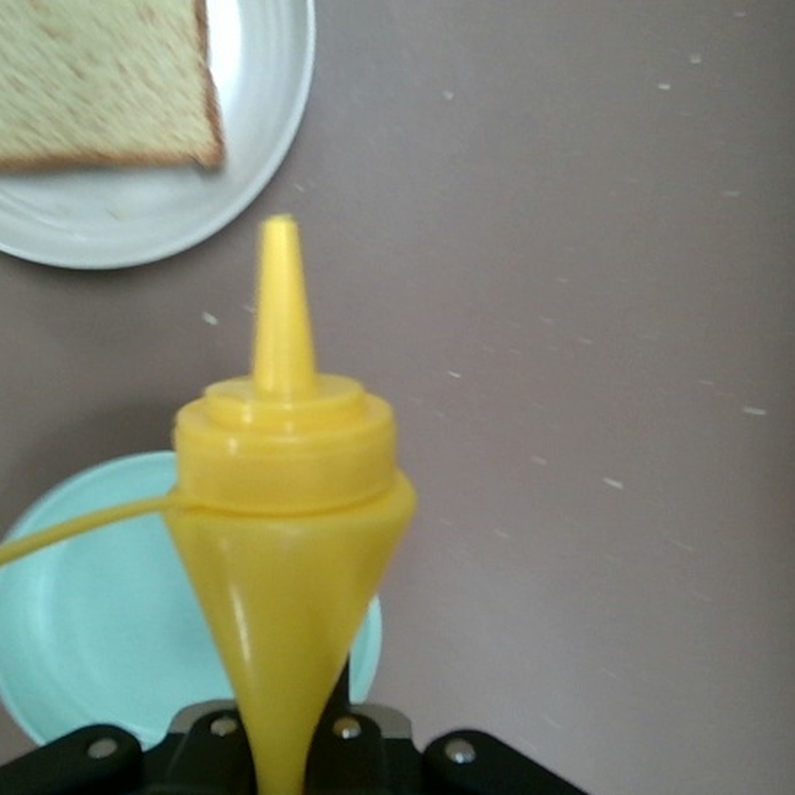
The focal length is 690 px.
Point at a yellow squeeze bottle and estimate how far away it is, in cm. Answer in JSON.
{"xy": [294, 505], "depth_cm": 10.3}
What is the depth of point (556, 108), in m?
0.33
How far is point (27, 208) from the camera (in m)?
0.31
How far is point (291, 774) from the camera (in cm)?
11.2
